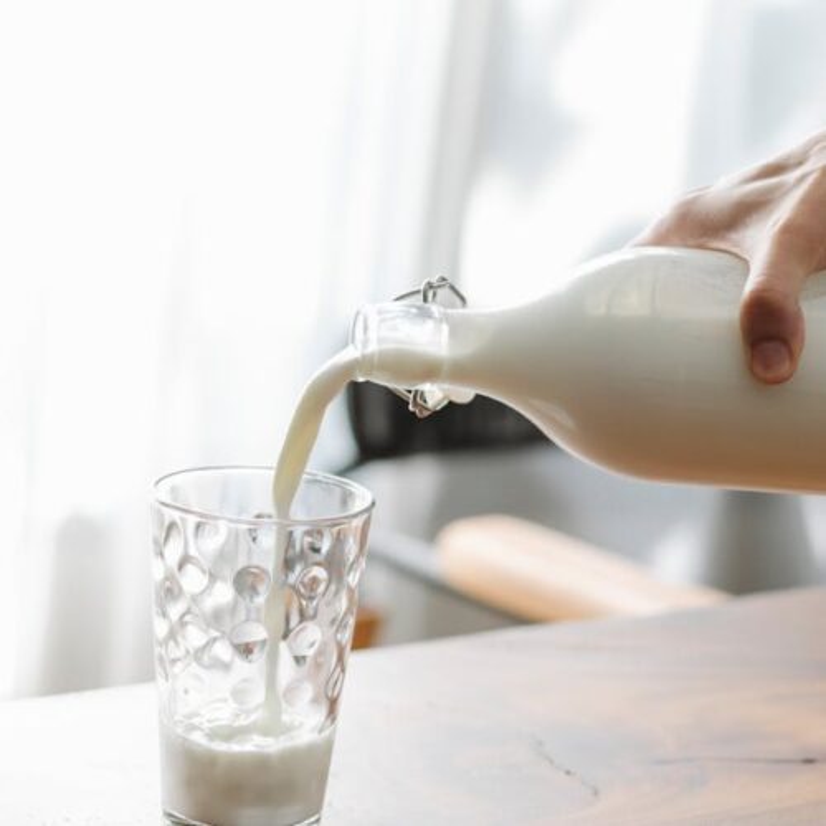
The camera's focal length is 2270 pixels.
is the surface at 521,311 nearer to camera compared to the surface at 382,686
Answer: yes
Need depth of the glass rim seen at 270,517 from the camera.
Answer: about 0.839 meters
distance camera the surface at 640,313
Answer: about 0.830 meters
Let me know the depth of the surface at 347,526.
Answer: about 0.797 meters
